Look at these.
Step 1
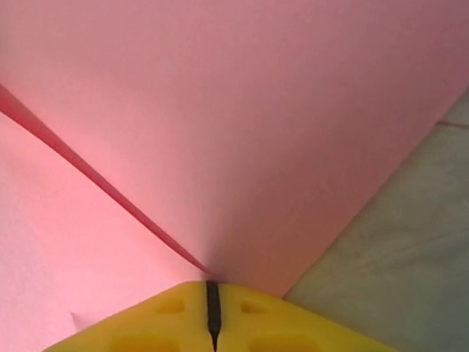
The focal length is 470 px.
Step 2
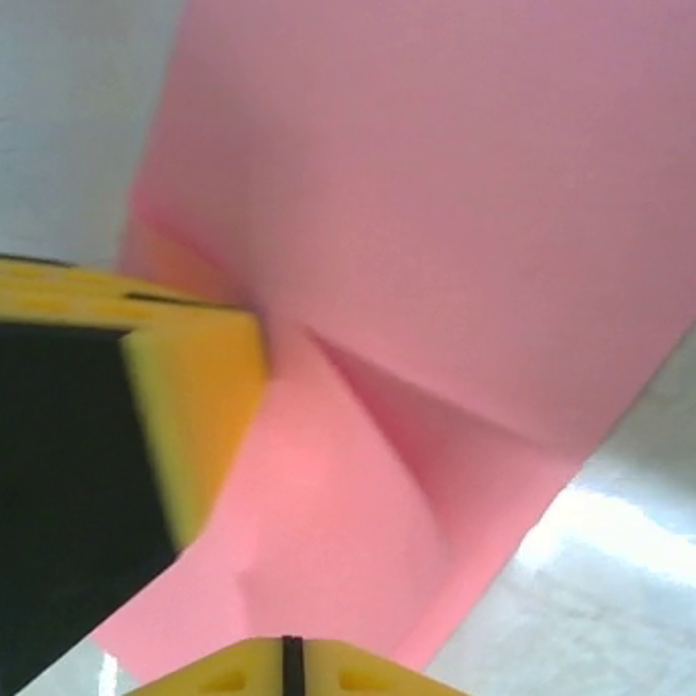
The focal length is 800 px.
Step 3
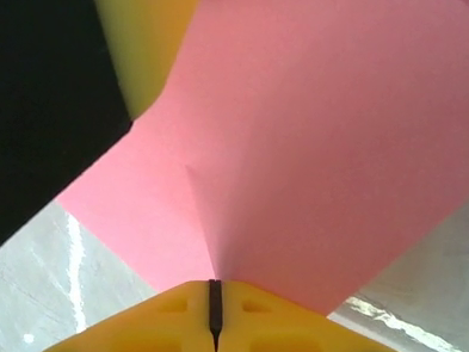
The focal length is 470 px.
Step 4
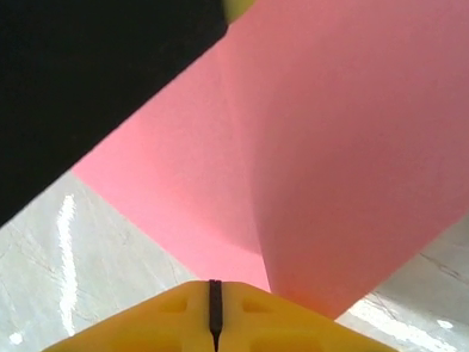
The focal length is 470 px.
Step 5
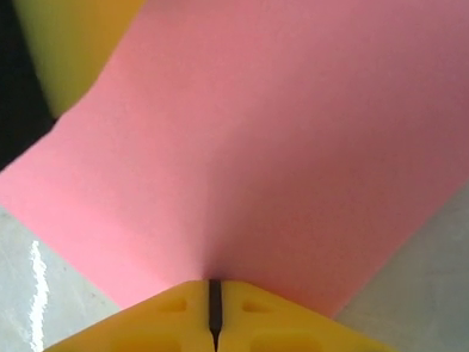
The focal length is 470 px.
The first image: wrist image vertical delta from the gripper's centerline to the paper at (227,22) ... Up 2 in
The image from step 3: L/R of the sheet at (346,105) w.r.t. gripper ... Right
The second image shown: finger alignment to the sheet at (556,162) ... Right 1 in, up 2 in
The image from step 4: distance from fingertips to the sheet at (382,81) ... 2 in
